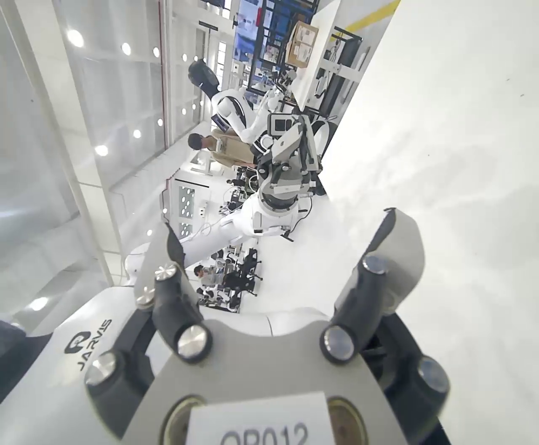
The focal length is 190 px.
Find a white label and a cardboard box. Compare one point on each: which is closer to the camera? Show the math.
White label: pixel (291, 419), depth ≈ 4.4 cm
Cardboard box: pixel (300, 45), depth ≈ 138.0 cm
Compare the depths: 4.4 < 138.0
Closer: white label
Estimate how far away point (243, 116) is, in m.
1.58
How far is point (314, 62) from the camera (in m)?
1.29
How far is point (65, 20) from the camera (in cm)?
317.8
